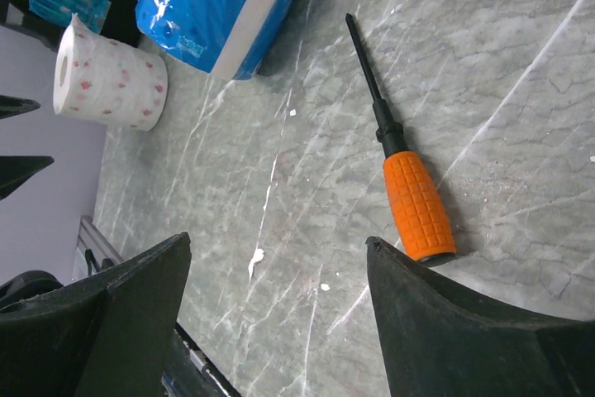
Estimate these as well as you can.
Suppose the arm on whichever side of the frame is closer handles the white paper towel roll. Is that the right-side arm? -> no
A stop to keep the white paper towel roll from being dragged toward the gripper should go on which side of the white paper towel roll, left or right, in the camera's view? -> right
